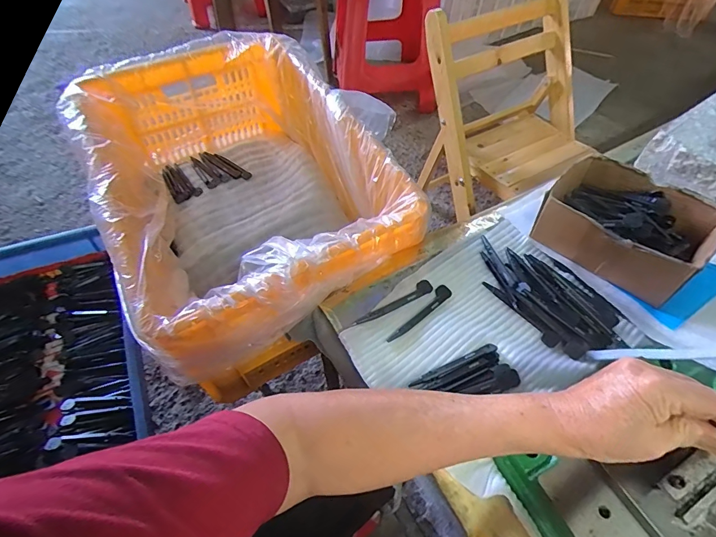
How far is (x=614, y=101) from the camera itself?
1.523 metres

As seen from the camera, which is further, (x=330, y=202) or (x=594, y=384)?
(x=330, y=202)

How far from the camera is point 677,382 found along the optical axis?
266 mm

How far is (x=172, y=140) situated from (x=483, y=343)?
2.022 ft

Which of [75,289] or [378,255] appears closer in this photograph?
[378,255]

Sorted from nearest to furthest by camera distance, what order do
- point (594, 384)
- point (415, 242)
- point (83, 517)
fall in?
point (83, 517)
point (594, 384)
point (415, 242)

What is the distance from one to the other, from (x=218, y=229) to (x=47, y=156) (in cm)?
85.5

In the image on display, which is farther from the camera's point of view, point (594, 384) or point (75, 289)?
point (75, 289)

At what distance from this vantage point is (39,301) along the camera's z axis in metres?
0.631

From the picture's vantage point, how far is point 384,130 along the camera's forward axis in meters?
0.824

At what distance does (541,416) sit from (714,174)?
16.36 inches

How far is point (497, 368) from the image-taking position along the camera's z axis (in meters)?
0.398

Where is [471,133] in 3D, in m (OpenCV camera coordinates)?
(0.294, -0.347, 1.044)

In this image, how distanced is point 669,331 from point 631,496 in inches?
7.55

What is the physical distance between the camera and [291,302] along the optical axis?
1.426ft

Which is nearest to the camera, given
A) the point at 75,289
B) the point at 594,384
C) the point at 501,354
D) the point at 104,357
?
the point at 594,384

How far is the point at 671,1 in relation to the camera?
1.769m

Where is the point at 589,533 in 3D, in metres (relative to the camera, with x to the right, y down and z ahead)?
(0.171, 0.196, 0.299)

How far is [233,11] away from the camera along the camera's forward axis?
109.8cm

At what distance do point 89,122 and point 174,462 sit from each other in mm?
502

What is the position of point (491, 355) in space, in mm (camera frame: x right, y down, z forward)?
(134, 87, 406)

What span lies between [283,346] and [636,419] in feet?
1.345

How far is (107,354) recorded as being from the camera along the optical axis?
59.0 cm
